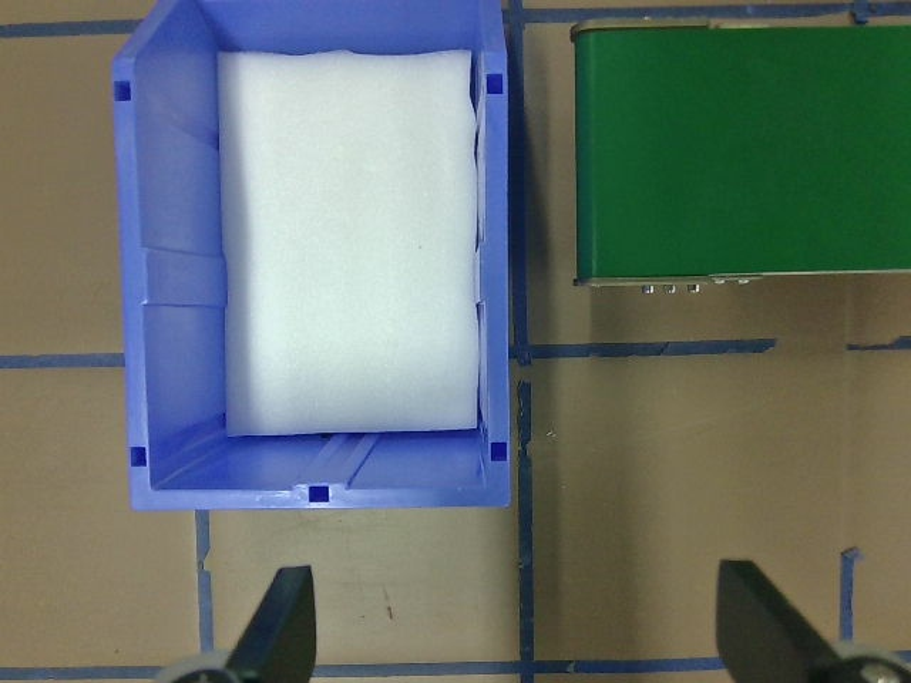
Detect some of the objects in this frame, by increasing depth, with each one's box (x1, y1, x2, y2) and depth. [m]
- blue plastic bin: [112, 0, 511, 509]; 0.368 m
- green metal box: [572, 21, 911, 285]; 0.400 m
- white foam sheet: [219, 51, 478, 435]; 0.441 m

